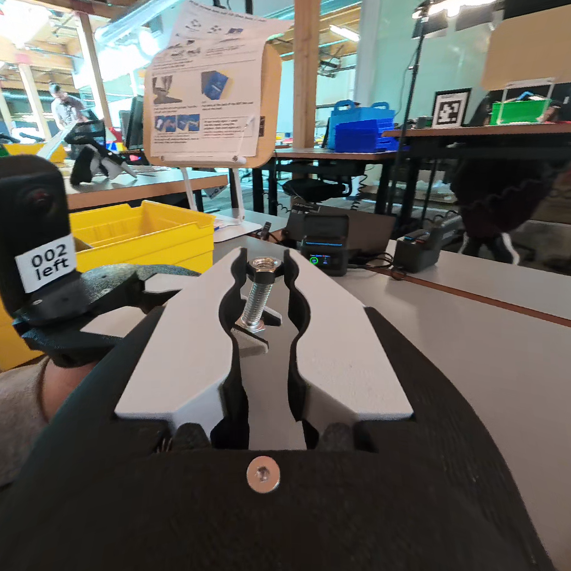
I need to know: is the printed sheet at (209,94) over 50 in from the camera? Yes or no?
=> No.
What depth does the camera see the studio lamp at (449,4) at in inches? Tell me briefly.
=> Its depth is about 47.2 in.
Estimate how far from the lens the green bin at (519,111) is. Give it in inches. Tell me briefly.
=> Somewhere near 50.4 in.
